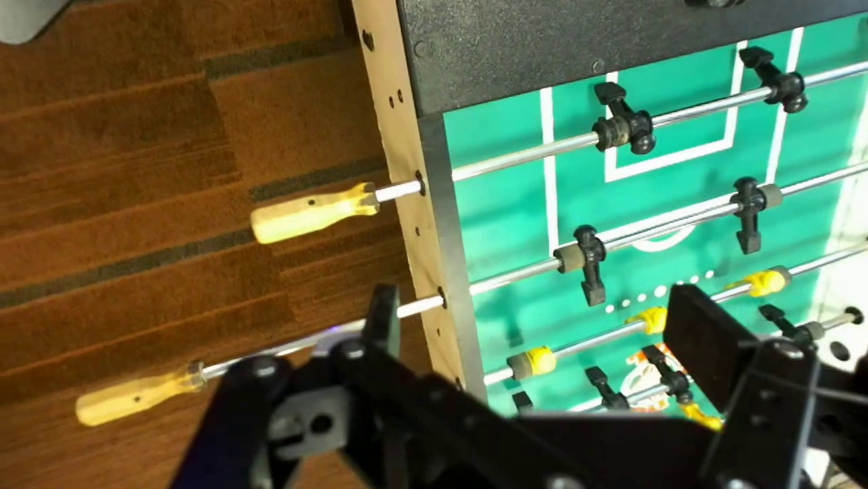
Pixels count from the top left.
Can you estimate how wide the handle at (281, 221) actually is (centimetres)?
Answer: 3.7 centimetres
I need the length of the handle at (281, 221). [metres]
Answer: 0.132 metres
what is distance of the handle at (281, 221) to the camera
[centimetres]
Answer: 52.2 centimetres
